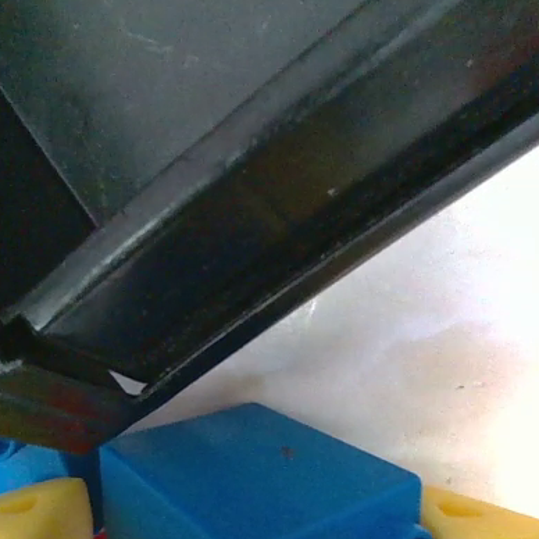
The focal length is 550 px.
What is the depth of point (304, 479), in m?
0.075
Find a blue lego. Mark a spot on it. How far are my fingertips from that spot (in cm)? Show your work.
Where the fingertips would meet: at (238, 508), depth: about 9.4 cm
Blue lego: at (253, 525), depth: about 6.5 cm
Ahead = object depth - fingertip depth = 6.5 - 9.4 = -2.9 cm
Right of the fingertips: about 0.2 cm
Down from the fingertips: about -0.9 cm
Straight-line distance = sqrt(ahead^2 + right^2 + down^2) = sqrt((-2.9)^2 + 0.2^2 + (-0.9)^2) = 3.0 cm
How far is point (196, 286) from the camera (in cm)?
6.4
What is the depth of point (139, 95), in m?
0.097
